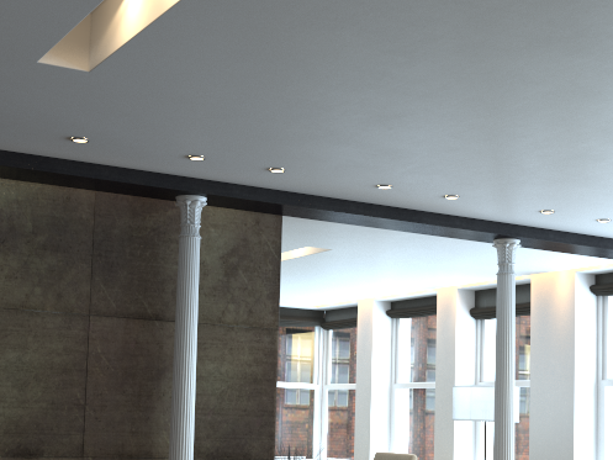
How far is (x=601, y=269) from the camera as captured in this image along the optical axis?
11.7 meters

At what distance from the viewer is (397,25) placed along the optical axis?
473 cm

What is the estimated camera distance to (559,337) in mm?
12029

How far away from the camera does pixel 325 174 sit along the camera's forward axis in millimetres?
7568

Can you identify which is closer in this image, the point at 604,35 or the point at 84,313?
the point at 604,35

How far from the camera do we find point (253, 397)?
8.26 m

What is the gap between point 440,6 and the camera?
4.52 meters

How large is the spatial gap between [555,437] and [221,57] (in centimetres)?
799

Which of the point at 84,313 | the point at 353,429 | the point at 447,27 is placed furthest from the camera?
the point at 353,429

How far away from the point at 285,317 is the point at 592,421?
5849 millimetres

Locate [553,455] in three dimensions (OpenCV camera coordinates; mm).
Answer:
(2686, 2459, 11876)

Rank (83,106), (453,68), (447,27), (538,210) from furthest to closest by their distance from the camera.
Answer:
1. (538,210)
2. (83,106)
3. (453,68)
4. (447,27)

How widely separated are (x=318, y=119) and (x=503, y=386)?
3861 mm

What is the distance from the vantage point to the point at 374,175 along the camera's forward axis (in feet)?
24.8

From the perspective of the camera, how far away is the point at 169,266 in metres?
8.06

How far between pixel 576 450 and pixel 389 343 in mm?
4114

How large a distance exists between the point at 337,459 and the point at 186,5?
487 inches

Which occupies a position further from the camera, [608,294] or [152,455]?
[608,294]

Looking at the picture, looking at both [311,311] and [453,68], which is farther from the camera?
[311,311]

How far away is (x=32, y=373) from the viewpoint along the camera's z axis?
742 centimetres

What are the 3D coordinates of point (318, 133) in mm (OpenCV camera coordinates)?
(70, -562, 6510)

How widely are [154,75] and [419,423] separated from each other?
993cm

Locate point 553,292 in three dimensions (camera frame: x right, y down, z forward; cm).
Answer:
(272, 70, 1220)
